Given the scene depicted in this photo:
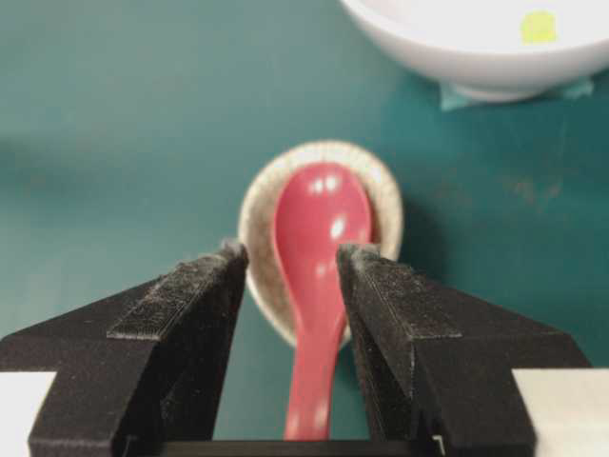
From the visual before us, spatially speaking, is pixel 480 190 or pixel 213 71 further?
pixel 213 71

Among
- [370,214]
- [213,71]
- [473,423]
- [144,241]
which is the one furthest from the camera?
[213,71]

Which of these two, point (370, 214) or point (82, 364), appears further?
point (370, 214)

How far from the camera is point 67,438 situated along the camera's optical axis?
70 mm

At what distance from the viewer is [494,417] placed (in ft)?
0.244

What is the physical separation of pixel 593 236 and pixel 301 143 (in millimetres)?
137

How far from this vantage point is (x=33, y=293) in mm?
285

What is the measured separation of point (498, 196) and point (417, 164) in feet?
0.129

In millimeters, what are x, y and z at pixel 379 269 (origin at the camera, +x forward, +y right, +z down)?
(131, 17, 7)

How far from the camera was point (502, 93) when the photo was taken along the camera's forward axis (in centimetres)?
27.1

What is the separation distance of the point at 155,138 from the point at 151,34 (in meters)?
0.090

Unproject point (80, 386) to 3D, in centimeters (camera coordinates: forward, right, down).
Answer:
(7.9, -2.8, 1.9)

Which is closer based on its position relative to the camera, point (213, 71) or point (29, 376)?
point (29, 376)

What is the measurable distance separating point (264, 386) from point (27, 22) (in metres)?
0.319

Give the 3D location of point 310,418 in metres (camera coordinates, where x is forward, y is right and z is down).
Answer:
(0.184, 0.003, 0.054)

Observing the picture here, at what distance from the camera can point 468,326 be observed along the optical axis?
95mm

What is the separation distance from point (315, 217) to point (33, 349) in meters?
0.174

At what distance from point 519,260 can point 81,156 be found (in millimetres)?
227

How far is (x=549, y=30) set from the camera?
0.892ft

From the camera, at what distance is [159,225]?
29.2 cm

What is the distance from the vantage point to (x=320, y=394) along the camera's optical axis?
18.9 centimetres

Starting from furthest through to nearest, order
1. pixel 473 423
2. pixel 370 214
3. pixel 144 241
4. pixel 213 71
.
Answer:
pixel 213 71, pixel 144 241, pixel 370 214, pixel 473 423

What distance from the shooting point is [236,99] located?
0.330 meters
